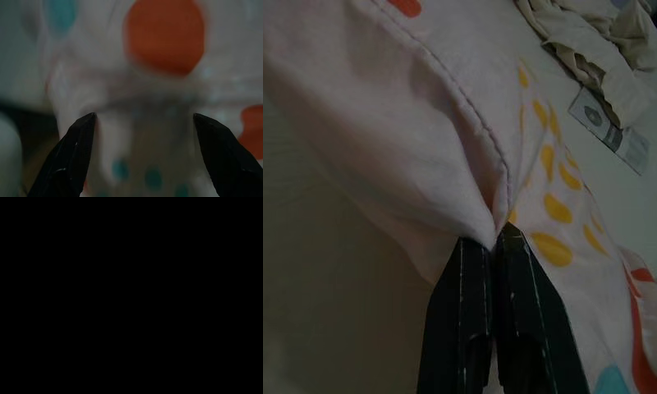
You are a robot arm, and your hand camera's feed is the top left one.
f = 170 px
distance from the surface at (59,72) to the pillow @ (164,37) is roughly 3.3 inches
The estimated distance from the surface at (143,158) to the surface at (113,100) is 1.8 inches.
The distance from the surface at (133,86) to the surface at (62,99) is 2.3 inches.
